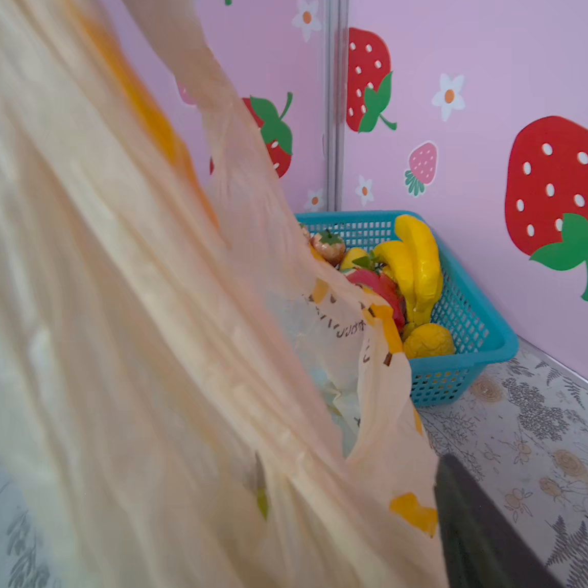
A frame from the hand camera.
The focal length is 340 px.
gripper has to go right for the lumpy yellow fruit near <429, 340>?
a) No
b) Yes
b)
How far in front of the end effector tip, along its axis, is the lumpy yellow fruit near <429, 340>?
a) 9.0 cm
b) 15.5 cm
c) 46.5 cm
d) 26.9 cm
d)
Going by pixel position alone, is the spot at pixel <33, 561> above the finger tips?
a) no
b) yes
a)
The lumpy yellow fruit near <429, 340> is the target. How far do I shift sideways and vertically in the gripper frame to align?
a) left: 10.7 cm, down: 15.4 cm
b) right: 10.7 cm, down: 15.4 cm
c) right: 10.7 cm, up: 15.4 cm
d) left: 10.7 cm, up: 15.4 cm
b)
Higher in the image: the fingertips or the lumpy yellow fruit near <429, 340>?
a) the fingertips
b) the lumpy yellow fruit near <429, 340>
b)
